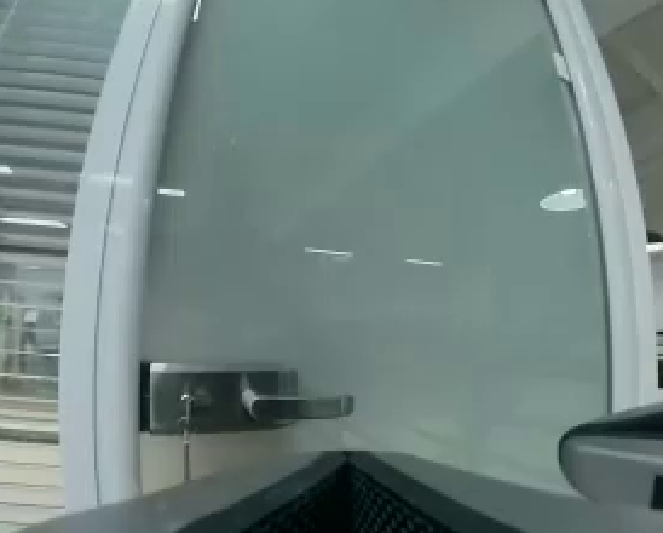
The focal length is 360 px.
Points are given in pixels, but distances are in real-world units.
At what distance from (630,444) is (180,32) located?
21.13 inches

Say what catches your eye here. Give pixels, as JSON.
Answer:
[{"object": "handle", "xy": [252, 400]}]

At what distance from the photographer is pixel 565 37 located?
32.83 inches

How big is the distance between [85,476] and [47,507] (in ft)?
0.216

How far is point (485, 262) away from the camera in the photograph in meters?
0.574

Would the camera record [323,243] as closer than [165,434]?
No

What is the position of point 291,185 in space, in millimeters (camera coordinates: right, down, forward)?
(-50, -102, 451)

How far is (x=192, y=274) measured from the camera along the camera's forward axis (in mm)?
386

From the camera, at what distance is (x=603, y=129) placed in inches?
30.24

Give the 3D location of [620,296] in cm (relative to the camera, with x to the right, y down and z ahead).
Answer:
(64.6, 6.7, 68.6)

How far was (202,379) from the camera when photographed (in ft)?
1.181

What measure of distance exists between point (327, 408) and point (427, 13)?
0.726 m

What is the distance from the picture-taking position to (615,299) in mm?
691

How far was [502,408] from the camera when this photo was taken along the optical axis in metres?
0.547

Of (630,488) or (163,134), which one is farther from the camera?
(163,134)

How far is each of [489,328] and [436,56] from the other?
1.631 ft

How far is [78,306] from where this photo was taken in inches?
11.50
